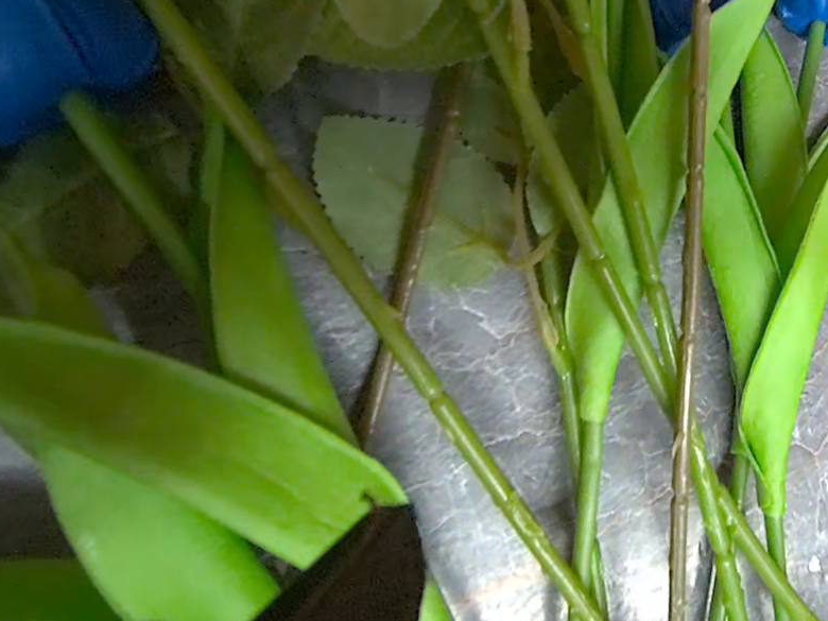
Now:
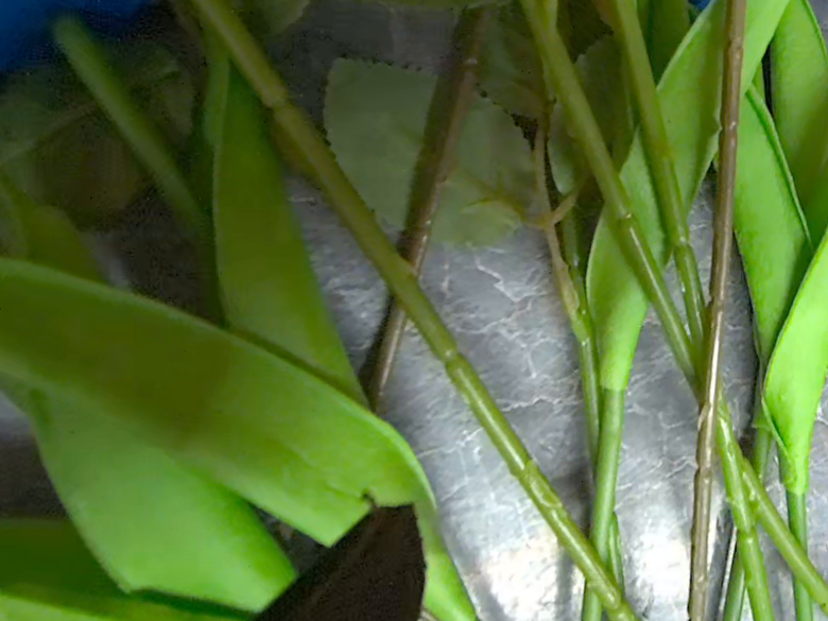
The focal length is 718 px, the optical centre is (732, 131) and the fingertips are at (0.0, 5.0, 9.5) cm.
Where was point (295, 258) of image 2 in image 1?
[287, 305]
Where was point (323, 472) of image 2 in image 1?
[313, 508]
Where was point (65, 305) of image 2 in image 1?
[71, 359]
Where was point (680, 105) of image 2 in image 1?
[650, 150]
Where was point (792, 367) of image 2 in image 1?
[766, 395]
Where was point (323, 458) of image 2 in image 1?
[313, 494]
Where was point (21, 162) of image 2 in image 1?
[31, 226]
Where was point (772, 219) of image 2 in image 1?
[742, 253]
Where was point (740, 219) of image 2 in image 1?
[712, 254]
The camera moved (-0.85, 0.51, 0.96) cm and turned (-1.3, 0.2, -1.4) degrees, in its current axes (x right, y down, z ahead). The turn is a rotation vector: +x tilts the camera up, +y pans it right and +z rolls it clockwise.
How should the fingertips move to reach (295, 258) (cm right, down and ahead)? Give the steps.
Match in image 1: (287, 305)
Lens distortion: small, but non-square pixels can throw off triangulation
Depth by eye ≈ 13.4 cm
Right of the camera ≈ -8.2 cm
Down from the camera ≈ 2.2 cm
From the fingertips = (right, down, depth) − fingertips = (-8.2, 2.2, 13.4) − (0.0, 5.0, 9.5) = (-8.2, -2.8, 3.9) cm
Is that point where the fingertips would close? no
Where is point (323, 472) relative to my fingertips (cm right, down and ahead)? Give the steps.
Match in image 1: (313, 508)
Lens distortion: small
Corrected for the turn = (313, 508) rotated by (1.3, -0.2, 1.4) degrees = (306, 478)
Parallax in x = 306 − 323 = -17 px
Pixels from centre = 306 − 732 = -426 px
Depth = (focal length × move right − pixels from centre × move ahead) / parallax = (718 × (-0.85) − (-426) × 0.96) / (-17) = (-610.3 − (-408.96)) / (-17) = -201.34 / (-17) = 11.8 cm
Right of the camera ≈ -6.7 cm
Down from the camera ≈ 5.3 cm
From the fingertips = (right, down, depth) − fingertips = (-6.7, 5.3, 11.8) − (0.0, 5.0, 9.5) = (-6.7, 0.3, 2.3) cm
Is that point where the fingertips would close? no
